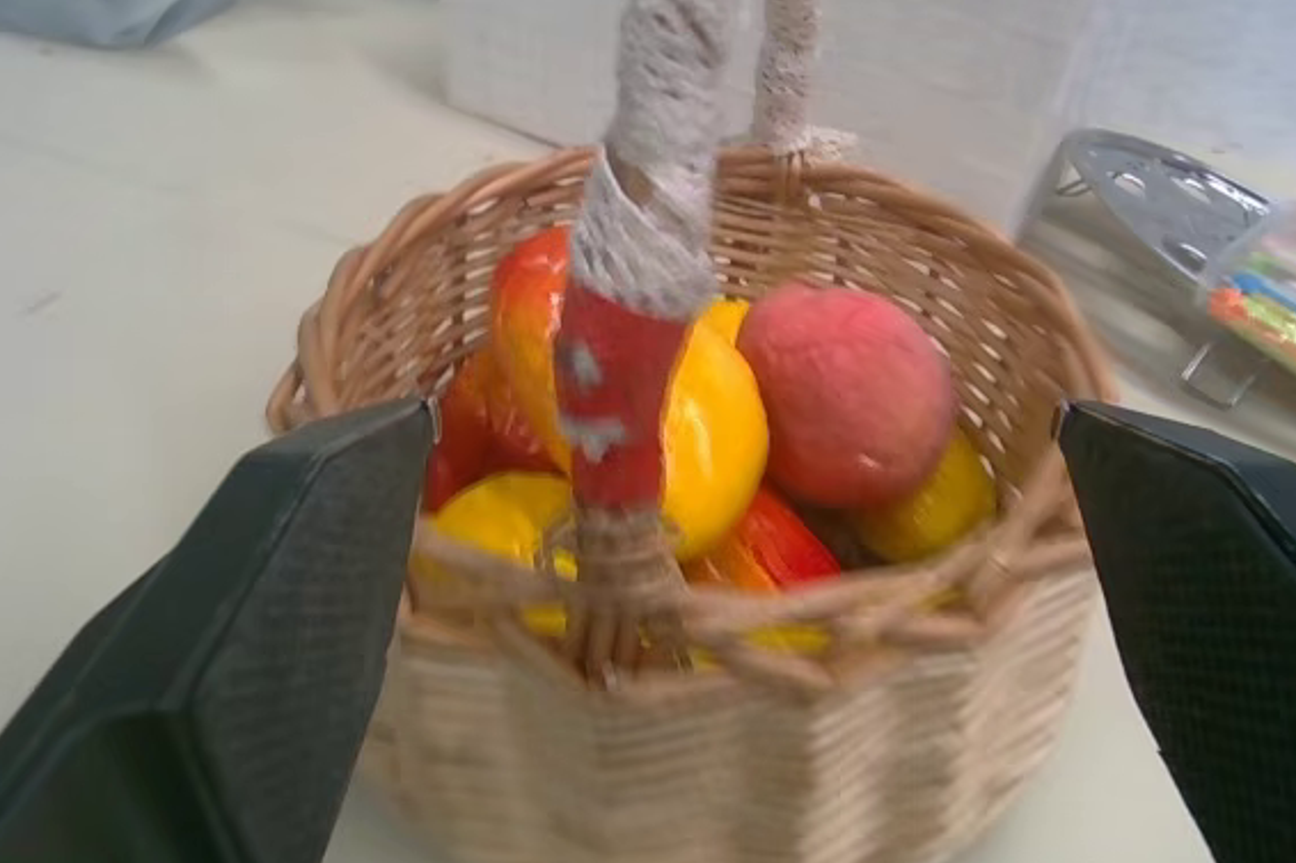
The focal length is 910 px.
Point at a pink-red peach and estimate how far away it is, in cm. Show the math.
Pixel: (855, 378)
Endpoints: (827, 290), (879, 501)
Size in the image = sqrt((879 - 827)^2 + (501 - 290)^2) = 217 px
Real size: about 5.6 cm
Distance from the camera = focal length * real size / size in the image = 910 * 5.6 / 217 = 23.5 cm
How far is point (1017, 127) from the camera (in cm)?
38.9
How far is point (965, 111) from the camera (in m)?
0.396
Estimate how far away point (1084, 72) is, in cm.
39.0
